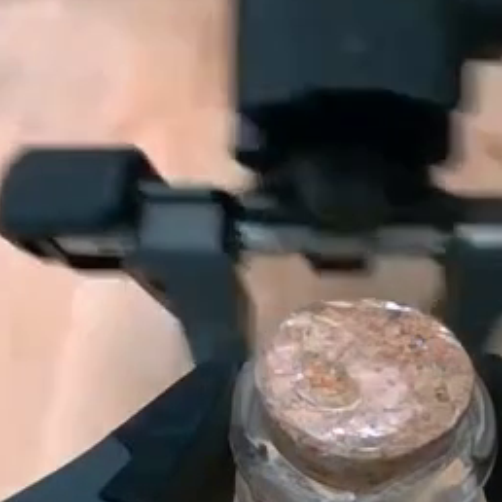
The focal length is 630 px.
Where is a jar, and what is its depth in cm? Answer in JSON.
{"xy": [364, 430], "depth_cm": 7.8}
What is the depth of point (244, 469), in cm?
8.6
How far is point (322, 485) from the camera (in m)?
0.079
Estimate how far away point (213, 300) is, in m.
0.164
